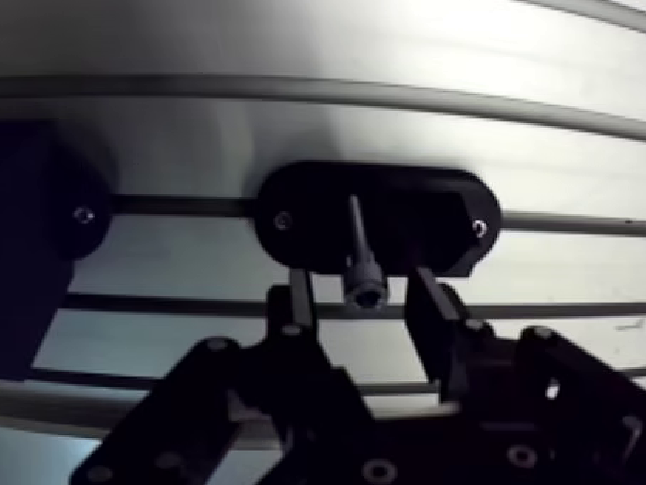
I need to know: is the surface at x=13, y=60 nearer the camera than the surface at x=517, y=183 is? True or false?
true
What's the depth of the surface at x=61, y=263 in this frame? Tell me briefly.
It's 20.7 cm away.
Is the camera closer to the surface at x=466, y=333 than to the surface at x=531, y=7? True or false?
true
